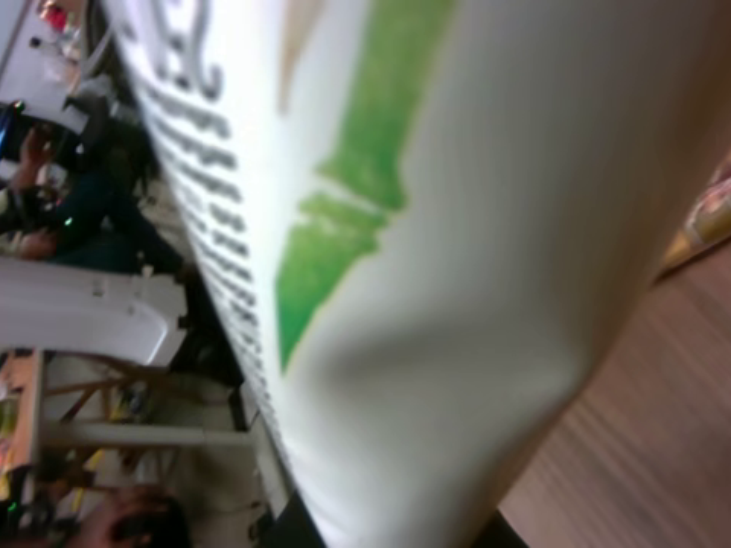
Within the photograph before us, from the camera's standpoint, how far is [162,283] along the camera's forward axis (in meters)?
0.451

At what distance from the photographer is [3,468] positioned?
0.758 m

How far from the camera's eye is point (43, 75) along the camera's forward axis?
3.154 meters

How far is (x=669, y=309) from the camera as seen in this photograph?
30.6cm

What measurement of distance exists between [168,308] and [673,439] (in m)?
0.394

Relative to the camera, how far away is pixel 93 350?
430 mm

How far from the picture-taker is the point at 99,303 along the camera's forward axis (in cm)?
40.9

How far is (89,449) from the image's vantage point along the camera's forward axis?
978mm

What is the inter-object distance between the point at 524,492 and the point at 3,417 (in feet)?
2.897

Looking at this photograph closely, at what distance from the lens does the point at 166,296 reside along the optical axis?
44.5cm

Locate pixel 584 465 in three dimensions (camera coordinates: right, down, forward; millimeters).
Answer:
(37, 33, 82)

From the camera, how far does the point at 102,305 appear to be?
1.345 feet

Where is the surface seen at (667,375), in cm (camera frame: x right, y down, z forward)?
(18.9, 6.3, 29.7)

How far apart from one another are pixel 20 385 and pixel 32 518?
11.55 inches

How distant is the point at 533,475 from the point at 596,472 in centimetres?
29.9

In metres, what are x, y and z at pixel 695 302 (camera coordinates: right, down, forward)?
(0.207, 0.018, 0.296)
